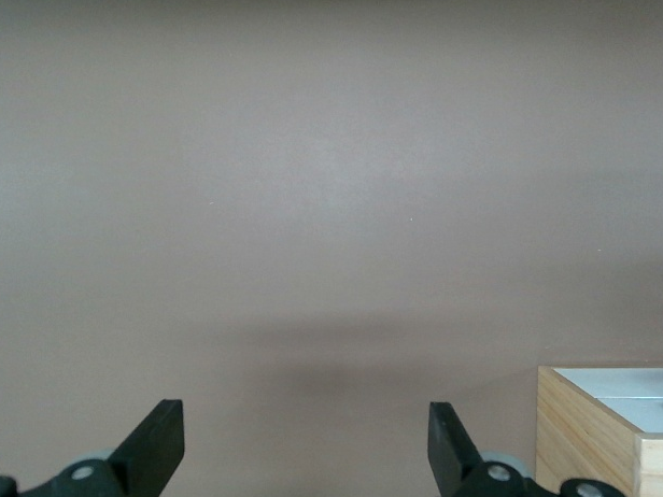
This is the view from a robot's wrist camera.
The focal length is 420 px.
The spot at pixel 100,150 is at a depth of 0.575 m.
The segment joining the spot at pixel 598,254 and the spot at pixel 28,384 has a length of 0.822 m.
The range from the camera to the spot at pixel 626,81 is 0.544 m.
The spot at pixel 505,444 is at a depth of 0.576 m.
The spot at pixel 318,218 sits 0.569 m from the camera.
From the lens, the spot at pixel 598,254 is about 0.558 m away.
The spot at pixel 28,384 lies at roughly 0.597 m from the camera.
